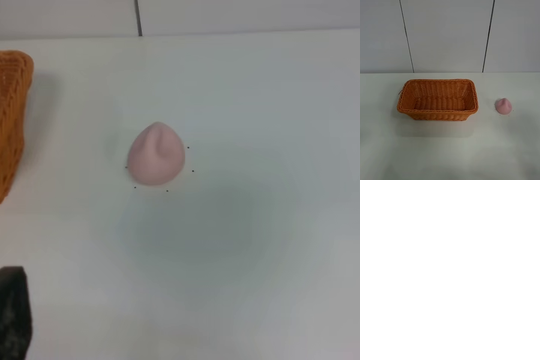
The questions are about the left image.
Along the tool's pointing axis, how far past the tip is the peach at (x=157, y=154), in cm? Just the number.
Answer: 35.1
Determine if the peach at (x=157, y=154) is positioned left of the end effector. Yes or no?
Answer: yes
